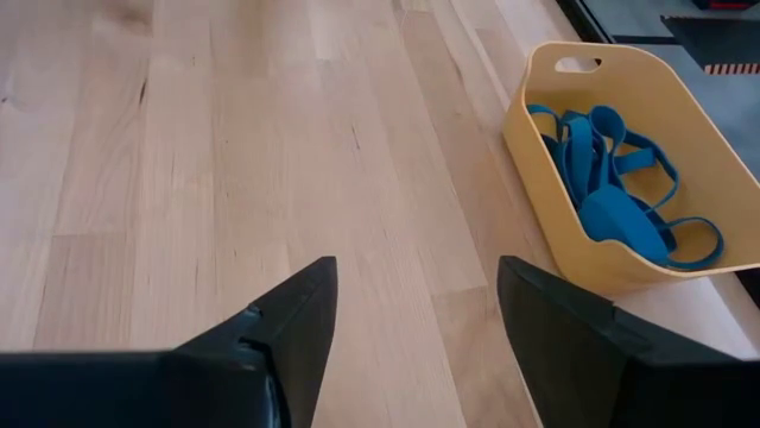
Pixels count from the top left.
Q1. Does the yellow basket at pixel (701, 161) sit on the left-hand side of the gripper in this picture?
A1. no

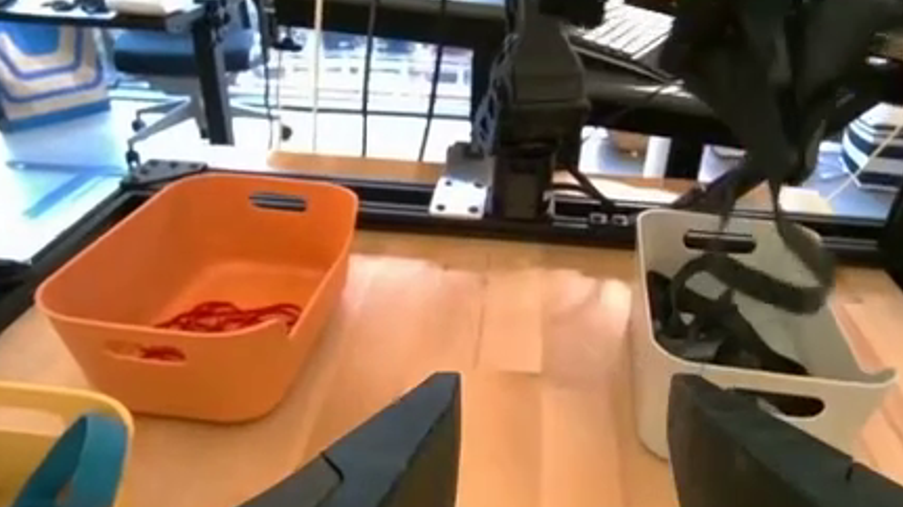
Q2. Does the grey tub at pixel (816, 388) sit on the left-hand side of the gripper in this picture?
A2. no

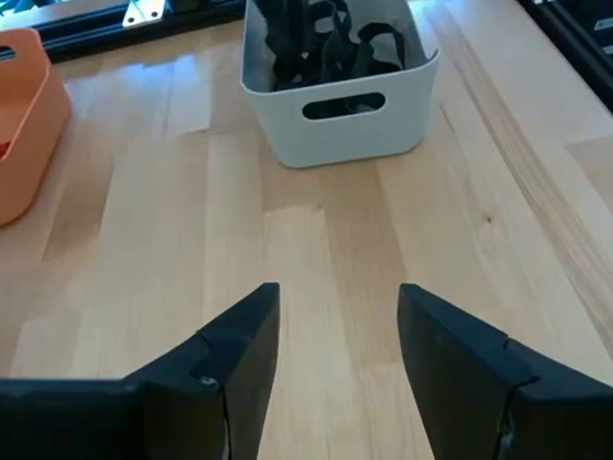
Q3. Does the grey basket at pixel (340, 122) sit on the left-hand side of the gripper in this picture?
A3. no

